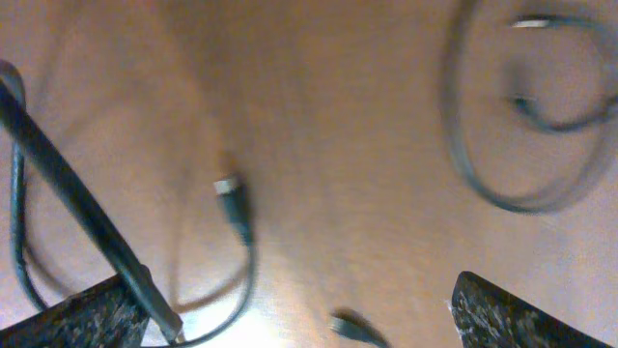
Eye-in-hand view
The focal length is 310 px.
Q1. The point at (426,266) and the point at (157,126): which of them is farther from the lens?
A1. The point at (426,266), I'd say.

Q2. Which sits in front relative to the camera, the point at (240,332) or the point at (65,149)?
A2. The point at (65,149) is the nearer one.

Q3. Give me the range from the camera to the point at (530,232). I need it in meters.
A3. Roughly 0.310 m from the viewpoint.

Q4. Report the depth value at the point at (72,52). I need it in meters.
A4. I'd say 0.185 m.

